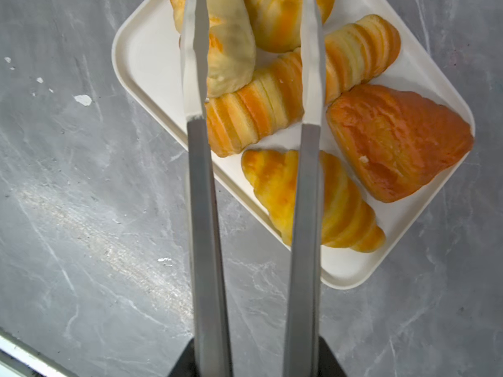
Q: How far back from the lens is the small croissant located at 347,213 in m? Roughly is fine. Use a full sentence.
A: From the viewpoint of this photo, the small croissant located at 347,213 is 0.23 m away.
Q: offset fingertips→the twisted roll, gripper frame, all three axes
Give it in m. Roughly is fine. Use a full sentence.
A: Reaching the twisted roll means the fingers travel 0.01 m left, 0.09 m up and 0.14 m forward.
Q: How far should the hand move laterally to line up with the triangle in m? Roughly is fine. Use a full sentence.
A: Taken left-right from the claw, the triangle is located 0.12 m right.
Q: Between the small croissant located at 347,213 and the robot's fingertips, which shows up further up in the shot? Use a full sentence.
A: In the shot, the small croissant located at 347,213 appears further up.
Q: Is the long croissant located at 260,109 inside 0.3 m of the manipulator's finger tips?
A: Yes.
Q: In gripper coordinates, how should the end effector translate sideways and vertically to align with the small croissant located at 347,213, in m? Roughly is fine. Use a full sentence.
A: It's 0.08 m right and 0.03 m down in the gripper's frame.
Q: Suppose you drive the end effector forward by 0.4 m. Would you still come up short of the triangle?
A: No.
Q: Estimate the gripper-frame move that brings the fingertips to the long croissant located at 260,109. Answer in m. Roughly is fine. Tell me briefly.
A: Shift 0.01 m right, 0.04 m up and 0.17 m forward.
